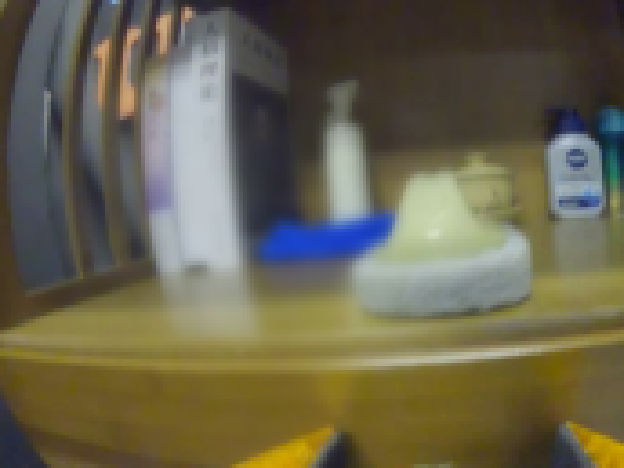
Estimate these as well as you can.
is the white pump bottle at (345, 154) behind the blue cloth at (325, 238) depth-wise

yes

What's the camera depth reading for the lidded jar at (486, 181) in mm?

~376mm

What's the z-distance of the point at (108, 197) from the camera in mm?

~357mm

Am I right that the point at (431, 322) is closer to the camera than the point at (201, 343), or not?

yes

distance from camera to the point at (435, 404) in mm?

~127mm

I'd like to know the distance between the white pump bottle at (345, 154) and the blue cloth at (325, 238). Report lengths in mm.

~135mm

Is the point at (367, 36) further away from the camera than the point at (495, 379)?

yes

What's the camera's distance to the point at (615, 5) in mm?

~365mm

